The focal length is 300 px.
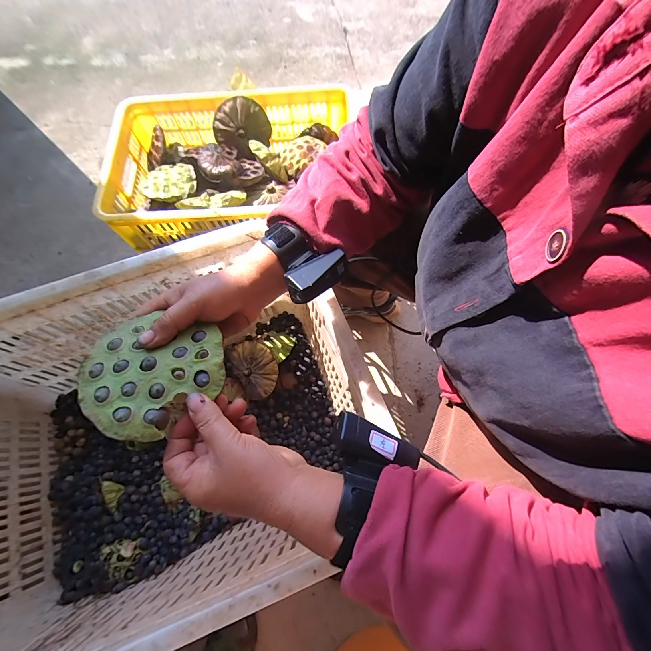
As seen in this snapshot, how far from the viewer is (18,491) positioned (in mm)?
584

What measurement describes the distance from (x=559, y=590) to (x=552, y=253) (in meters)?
0.192

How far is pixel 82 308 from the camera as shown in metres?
0.509

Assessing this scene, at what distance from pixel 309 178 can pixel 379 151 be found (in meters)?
0.080

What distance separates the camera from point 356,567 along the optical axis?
19.1 centimetres

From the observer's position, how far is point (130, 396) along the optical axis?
252 millimetres

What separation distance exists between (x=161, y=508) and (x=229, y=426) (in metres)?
0.535

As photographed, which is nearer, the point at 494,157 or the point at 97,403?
the point at 494,157

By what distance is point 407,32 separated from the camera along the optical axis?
132.1 cm

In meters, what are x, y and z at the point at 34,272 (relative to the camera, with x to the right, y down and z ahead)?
(-0.859, -0.155, 0.891)

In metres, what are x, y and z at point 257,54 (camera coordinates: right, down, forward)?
(-0.280, -1.111, 1.238)

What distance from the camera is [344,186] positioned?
0.320 m

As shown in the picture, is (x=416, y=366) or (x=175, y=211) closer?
(x=175, y=211)

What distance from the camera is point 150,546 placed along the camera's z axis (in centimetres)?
57.2

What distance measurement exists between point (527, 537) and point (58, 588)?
2.720 feet

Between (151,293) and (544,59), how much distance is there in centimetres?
57.4

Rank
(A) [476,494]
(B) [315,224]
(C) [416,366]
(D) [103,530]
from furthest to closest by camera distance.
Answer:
(C) [416,366]
(D) [103,530]
(B) [315,224]
(A) [476,494]

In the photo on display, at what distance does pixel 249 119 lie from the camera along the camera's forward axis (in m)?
0.731

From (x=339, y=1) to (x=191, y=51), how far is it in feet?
2.432

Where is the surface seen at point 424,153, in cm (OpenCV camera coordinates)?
(9.0, -15.7, 27.6)

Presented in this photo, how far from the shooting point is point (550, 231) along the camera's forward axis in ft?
0.599

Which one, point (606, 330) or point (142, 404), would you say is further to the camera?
point (142, 404)

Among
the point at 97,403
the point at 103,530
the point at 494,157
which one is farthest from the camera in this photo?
the point at 103,530
